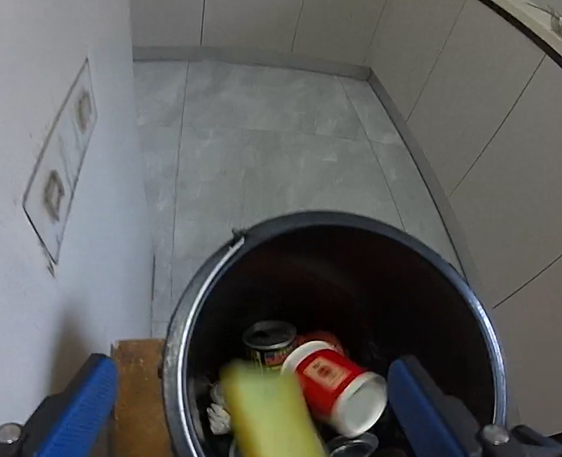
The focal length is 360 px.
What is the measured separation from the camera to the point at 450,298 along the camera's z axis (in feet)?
0.89

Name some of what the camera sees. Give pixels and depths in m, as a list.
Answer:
- brown wooden board [141, 448]: 0.337 m

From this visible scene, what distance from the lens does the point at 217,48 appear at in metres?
1.58

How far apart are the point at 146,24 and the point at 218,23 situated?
0.34m

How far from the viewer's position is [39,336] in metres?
0.20

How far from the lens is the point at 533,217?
2.758 feet

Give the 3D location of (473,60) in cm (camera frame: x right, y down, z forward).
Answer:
(66.6, -58.4, 102.0)

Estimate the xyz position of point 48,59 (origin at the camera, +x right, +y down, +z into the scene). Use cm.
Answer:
(-16.3, -12.7, 20.1)

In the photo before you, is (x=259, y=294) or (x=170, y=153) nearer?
(x=259, y=294)

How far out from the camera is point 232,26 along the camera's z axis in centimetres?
149.1

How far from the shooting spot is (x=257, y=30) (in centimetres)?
152.4

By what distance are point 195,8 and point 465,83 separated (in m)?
1.16

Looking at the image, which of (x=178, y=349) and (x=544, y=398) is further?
(x=544, y=398)

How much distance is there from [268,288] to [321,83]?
5.248ft

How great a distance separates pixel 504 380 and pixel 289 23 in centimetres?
168.0

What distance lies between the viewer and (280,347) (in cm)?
32.8

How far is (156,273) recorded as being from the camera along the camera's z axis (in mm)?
952

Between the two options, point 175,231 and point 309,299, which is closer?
point 309,299
